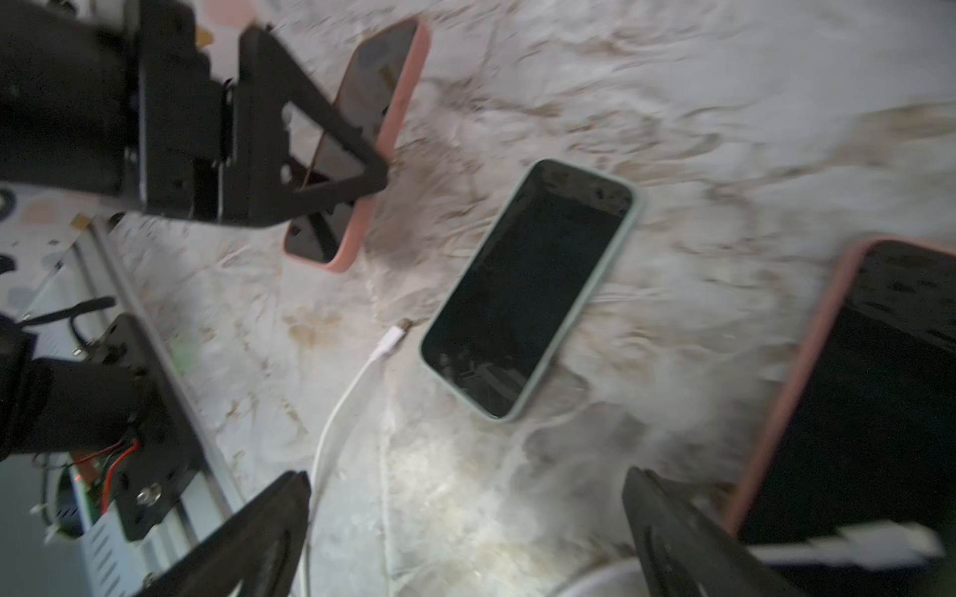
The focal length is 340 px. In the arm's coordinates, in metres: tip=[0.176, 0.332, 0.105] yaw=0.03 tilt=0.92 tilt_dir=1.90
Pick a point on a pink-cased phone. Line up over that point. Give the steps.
Pink-cased phone: at (396, 106)
Where the gripper would land: (534, 470)
Gap right in the picture ~ -0.050 m
Gap up in the picture ~ 0.173 m
Picture right, in the arm's axes = (cos(yaw), sin(yaw)) = (cos(0.03), sin(0.03)) = (1.000, 0.030)
Picture up, in the arm's axes = (-sin(yaw), cos(yaw)) = (-0.030, 1.000)
Move = gap right * picture right + gap up * picture up = -0.050 * (1.000, 0.030) + 0.173 * (-0.030, 1.000) = (-0.055, 0.171) m
Target = tip + move = (0.176, 0.332) + (-0.055, 0.171) = (0.121, 0.503) m
Length of the move = sqrt((-0.055)**2 + 0.171**2) = 0.180 m
Lined up before moving (within 0.02 m)? 0.180 >= 0.02, so no
